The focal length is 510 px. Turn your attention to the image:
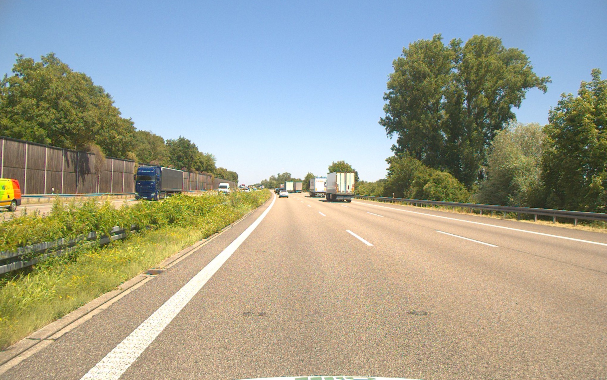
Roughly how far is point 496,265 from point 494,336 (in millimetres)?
5872

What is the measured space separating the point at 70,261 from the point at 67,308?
252 cm

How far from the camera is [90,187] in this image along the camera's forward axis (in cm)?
6191

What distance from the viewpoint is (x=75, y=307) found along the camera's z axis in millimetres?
6457

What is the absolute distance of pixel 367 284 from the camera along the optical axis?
28.3 feet

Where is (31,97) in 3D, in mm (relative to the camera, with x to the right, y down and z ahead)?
(-29085, -8935, 53656)

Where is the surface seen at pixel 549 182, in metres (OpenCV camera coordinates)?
(15.35, -0.24, 32.49)

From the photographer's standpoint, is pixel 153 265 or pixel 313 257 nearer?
pixel 153 265

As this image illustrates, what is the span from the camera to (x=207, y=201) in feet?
79.2

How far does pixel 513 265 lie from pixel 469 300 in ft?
13.4

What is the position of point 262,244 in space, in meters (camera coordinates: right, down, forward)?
(-1.35, 1.61, 14.94)

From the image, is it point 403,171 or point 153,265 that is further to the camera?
point 403,171

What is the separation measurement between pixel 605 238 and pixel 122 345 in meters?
18.1

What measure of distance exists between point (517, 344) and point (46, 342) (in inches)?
193

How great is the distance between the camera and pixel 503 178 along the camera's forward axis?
38.5m

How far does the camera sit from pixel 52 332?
5.65 m

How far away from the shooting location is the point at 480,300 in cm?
748

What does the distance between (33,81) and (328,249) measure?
155 ft

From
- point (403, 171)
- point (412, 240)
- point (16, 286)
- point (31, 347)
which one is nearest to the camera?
point (31, 347)

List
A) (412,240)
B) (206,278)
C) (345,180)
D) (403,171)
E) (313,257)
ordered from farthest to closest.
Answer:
(403,171) → (345,180) → (412,240) → (313,257) → (206,278)

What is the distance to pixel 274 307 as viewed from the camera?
683cm

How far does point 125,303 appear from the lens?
7.04m

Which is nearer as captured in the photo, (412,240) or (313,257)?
(313,257)
